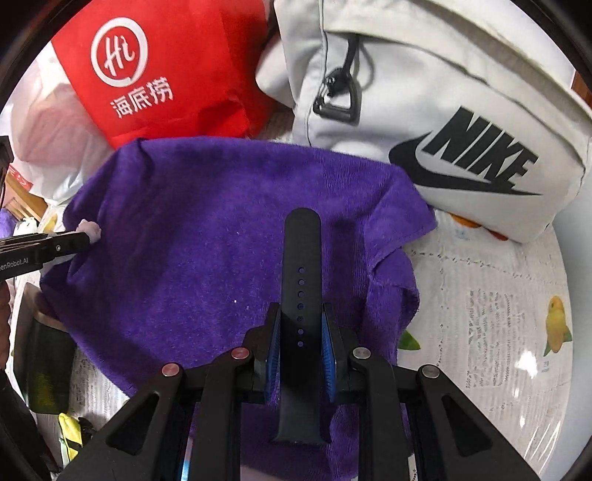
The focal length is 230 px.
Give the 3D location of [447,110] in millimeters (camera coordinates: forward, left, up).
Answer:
(97, -89, 86)

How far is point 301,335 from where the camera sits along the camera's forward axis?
0.105 m

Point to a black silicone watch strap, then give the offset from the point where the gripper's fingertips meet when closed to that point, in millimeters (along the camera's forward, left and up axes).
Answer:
(302, 285), offset (-14, 0, 19)

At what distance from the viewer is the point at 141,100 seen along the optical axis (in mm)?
154

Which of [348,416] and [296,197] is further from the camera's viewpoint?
[296,197]

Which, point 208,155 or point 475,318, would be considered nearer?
point 475,318

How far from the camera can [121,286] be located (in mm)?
155

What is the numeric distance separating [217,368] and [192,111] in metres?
0.221

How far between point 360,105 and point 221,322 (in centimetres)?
17.0

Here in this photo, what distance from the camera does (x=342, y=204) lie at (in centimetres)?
16.5

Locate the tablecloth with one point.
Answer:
(500, 315)

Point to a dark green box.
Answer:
(44, 366)

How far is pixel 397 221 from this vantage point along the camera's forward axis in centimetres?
13.3

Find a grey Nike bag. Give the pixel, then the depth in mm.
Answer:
(444,122), 103 mm

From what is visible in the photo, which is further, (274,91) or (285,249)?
(274,91)

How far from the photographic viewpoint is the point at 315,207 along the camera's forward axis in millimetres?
171

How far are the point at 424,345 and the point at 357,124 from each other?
0.155 metres

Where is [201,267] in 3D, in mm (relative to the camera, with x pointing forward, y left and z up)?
(160, 74, -12)

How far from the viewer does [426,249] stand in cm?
16.0

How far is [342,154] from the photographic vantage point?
158 millimetres

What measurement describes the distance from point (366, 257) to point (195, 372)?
0.372ft
